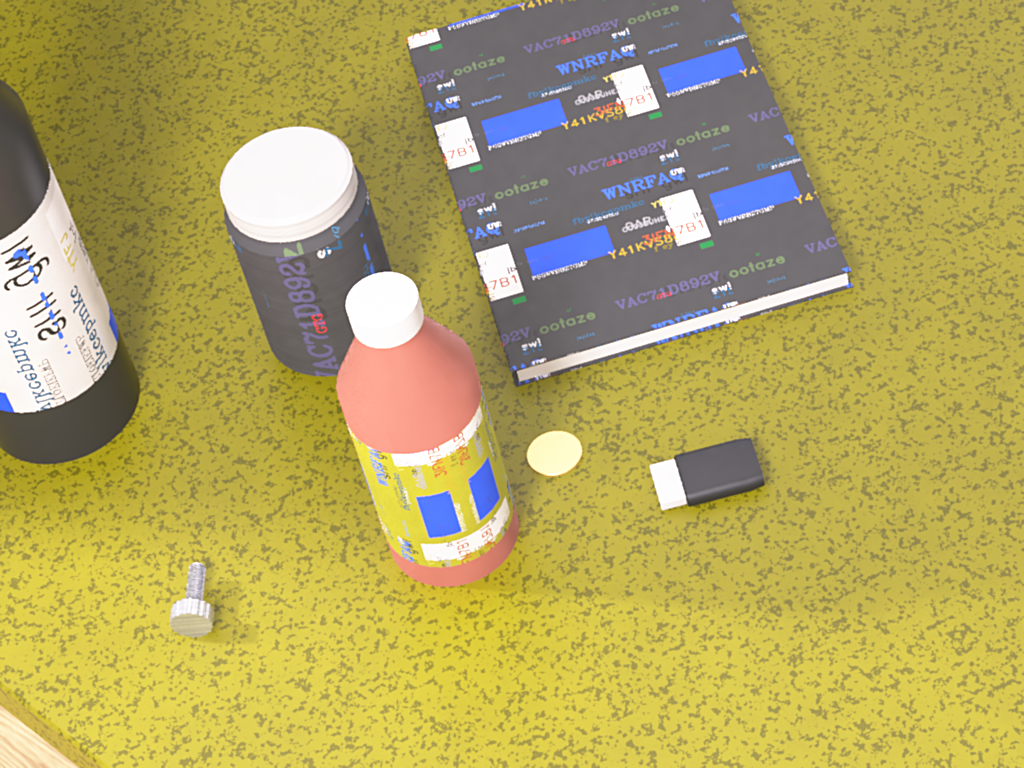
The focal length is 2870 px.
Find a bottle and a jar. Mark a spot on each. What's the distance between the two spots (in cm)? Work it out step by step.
Bottle: pixel (424, 437), depth: about 120.4 cm
Jar: pixel (302, 241), depth: about 130.2 cm
Gap in the image plane: about 10.5 cm
Depth gap = 130.2 - 120.4 = 9.8 cm
Total distance = sqrt(gap in the image plane^2 + depth gap^2) = sqrt(10.5^2 + 9.8^2) = 14.4 cm
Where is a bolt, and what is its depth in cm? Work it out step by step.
Location: (193, 607)
Opposite edges: (192, 564), (192, 636)
Span in the image = 636 - 564 = 72 px
True span: about 3.4 cm
Distance from the camera = focal length * true span / span in the image = 2870 * 3.4 / 72 = 135.5 cm
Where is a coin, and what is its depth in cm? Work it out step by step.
Location: (554, 454)
Opposite edges: (527, 454), (581, 454)
Span in the image = 581 - 527 = 54 px
True span: about 2.5 cm
Distance from the camera = focal length * true span / span in the image = 2870 * 2.5 / 54 = 132.9 cm
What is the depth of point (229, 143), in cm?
149.0
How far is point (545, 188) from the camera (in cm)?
141.4
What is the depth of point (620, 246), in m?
1.38
